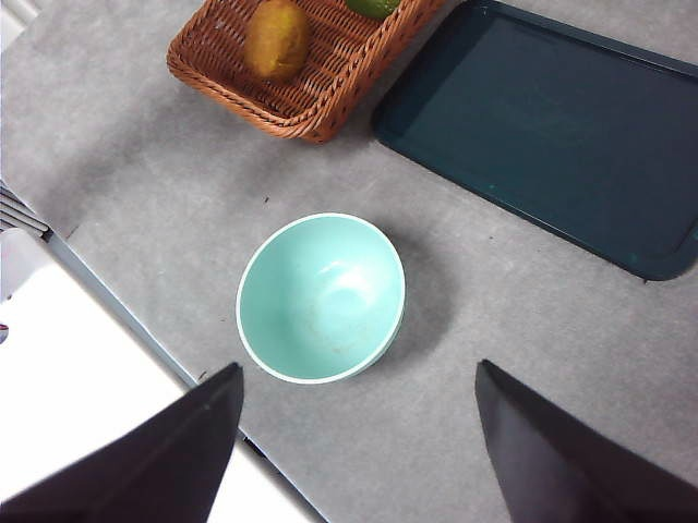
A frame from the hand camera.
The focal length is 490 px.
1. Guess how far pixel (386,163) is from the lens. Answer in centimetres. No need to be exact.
42 centimetres
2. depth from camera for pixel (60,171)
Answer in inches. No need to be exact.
21 inches
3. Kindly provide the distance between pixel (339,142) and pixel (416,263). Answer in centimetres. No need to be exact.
14 centimetres
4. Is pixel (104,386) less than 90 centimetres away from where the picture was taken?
yes
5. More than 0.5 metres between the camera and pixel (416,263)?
no
